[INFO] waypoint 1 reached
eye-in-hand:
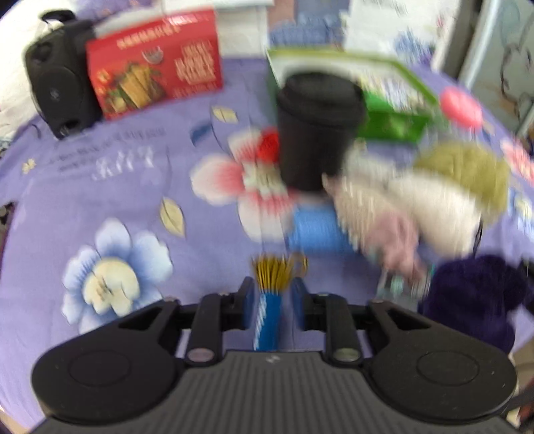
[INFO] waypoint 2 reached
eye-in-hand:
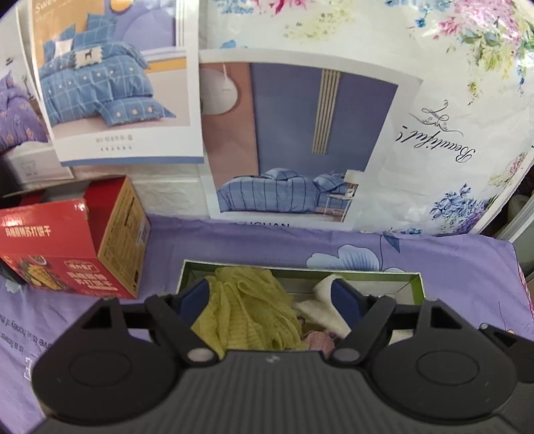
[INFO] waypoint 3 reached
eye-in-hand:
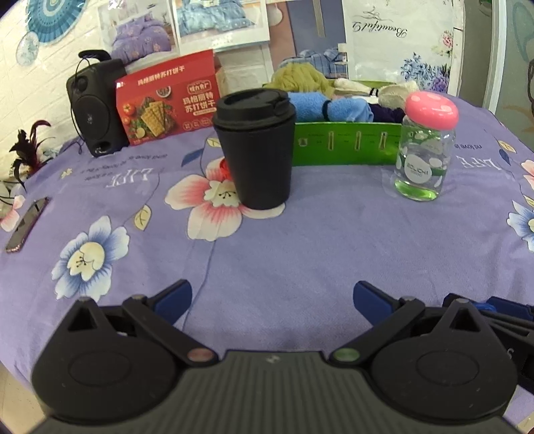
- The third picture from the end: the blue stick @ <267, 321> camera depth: 17.6cm
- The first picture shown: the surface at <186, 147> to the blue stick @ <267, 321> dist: 24.0cm
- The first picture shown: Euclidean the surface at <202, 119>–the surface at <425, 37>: 60.1cm
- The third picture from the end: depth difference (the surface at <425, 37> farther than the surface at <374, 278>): 20.5cm
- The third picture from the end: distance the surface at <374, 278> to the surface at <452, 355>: 17.1cm
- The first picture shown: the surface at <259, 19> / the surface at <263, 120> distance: 27.1cm
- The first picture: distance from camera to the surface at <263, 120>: 33.6cm
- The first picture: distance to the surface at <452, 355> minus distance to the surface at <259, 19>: -33.2cm
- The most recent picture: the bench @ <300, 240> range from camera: 24.5cm
